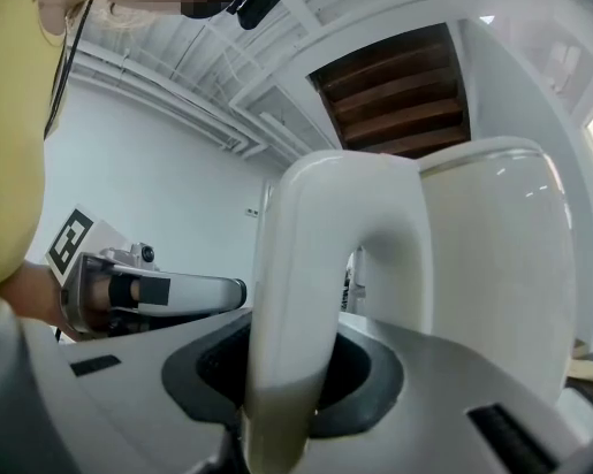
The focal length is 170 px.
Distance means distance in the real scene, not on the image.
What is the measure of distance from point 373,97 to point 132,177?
2.394 meters

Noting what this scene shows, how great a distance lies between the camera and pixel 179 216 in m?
1.624

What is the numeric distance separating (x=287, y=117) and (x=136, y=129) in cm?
171.8

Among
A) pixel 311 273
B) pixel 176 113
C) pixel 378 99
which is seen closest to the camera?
pixel 311 273

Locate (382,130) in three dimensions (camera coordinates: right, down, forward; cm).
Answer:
(84.3, -100.8, 142.2)

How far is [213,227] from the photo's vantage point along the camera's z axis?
195.4 cm

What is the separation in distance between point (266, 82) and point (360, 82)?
836mm

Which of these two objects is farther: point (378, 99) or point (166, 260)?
point (166, 260)

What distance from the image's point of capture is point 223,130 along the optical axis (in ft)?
5.480

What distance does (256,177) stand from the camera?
2526 millimetres

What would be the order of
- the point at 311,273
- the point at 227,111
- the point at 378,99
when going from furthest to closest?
the point at 227,111 > the point at 378,99 > the point at 311,273

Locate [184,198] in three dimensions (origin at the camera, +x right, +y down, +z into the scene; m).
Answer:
(-1.233, -0.422, 1.678)

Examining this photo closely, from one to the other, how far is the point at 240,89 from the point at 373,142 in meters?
1.514

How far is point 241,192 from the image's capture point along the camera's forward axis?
229.8 centimetres

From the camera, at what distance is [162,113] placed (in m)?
1.405

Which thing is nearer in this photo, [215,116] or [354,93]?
[354,93]

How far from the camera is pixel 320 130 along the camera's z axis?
5.880 ft

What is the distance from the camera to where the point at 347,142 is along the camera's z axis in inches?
64.52

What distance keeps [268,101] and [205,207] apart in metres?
1.415

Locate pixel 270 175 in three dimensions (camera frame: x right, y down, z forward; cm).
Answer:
(-43.3, -102.4, 275.6)

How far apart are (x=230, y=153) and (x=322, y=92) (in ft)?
4.689

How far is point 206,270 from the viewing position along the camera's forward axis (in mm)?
1852
